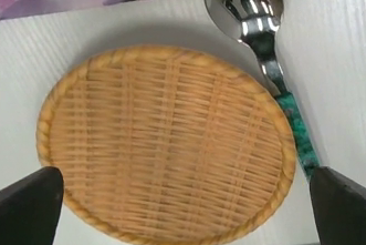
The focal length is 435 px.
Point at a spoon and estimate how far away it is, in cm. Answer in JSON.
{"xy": [246, 3], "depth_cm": 23.0}
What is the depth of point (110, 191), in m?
0.330
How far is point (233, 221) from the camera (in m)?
0.330
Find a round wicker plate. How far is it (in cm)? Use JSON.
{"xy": [168, 143], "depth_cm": 30.5}
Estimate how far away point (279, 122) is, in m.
0.272
